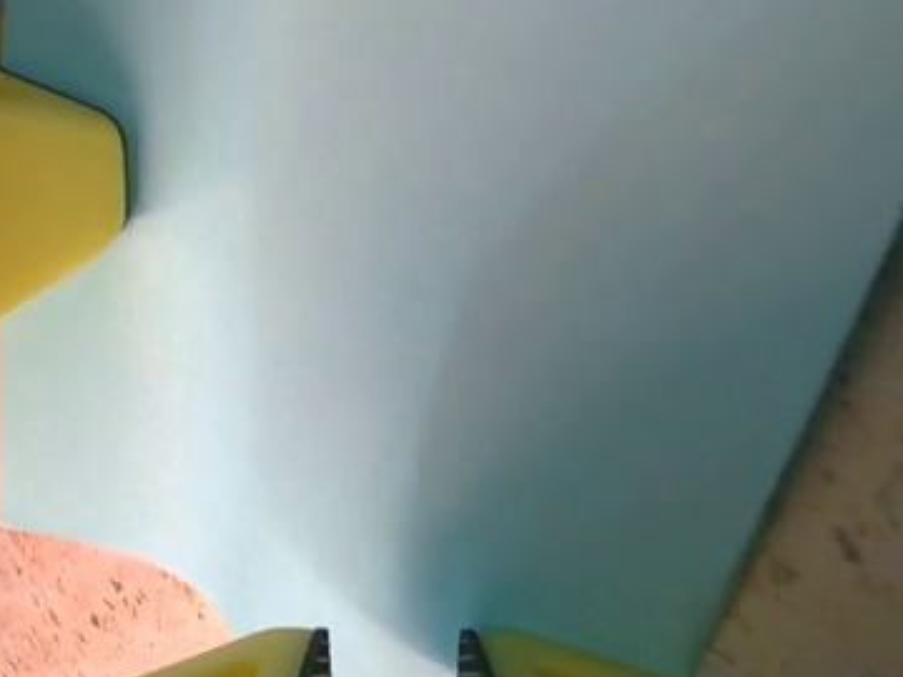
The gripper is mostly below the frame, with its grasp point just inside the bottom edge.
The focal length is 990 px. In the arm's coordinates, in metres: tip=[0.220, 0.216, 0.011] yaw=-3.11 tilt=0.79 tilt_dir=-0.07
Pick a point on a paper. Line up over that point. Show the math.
Paper: at (525, 38)
Spot straight below the gripper: (445, 641)
Gap right in the picture ~ 0.008 m
Gap up in the picture ~ 0.059 m
Picture right, in the arm's axes = (cos(yaw), sin(yaw)) = (cos(-3.11), sin(-3.11)) = (-1.000, -0.032)
Picture up, in the arm's axes = (-sin(yaw), cos(yaw)) = (0.032, -1.000)
Move = gap right * picture right + gap up * picture up = 0.008 * (-1.000, -0.032) + 0.059 * (0.032, -1.000) = (-0.006, -0.059) m
New position = tip + move = (0.220, 0.216) + (-0.006, -0.059) = (0.214, 0.157) m
Length of the move = sqrt((-0.006)**2 + (-0.059)**2) = 0.059 m
Lined up before moving (within 0.02 m)? 0.059 >= 0.02, so no
